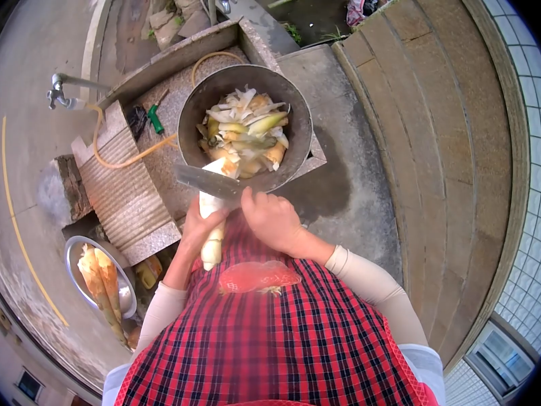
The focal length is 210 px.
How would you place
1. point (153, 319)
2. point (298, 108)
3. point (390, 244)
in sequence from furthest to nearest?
point (390, 244)
point (298, 108)
point (153, 319)

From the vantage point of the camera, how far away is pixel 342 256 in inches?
12.82

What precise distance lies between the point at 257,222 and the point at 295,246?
0.238 ft

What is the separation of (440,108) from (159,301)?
1.223 metres

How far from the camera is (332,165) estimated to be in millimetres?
1284

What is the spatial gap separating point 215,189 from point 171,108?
0.567m

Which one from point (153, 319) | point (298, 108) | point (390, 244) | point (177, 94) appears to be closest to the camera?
point (153, 319)

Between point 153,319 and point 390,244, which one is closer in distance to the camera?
point 153,319

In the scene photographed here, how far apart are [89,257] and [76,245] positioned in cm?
10.4

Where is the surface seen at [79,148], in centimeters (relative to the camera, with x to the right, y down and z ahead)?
(-71.2, -20.7, 51.4)

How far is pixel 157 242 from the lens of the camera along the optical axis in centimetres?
60.7

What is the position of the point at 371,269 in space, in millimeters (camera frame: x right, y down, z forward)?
(174, 112, 313)

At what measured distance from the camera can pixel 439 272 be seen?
1039mm

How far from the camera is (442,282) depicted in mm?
1012

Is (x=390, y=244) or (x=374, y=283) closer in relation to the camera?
(x=374, y=283)

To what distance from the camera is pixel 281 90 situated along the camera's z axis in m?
0.481

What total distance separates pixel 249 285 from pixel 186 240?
14.8 cm

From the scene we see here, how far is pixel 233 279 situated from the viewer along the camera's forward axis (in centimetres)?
30.1

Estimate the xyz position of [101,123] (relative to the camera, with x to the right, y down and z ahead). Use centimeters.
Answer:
(-59.0, -28.5, 51.4)

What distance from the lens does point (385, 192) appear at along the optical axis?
55.41 inches

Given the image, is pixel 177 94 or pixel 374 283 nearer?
pixel 374 283

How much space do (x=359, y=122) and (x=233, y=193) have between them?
1233 mm

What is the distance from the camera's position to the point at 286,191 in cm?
133.9
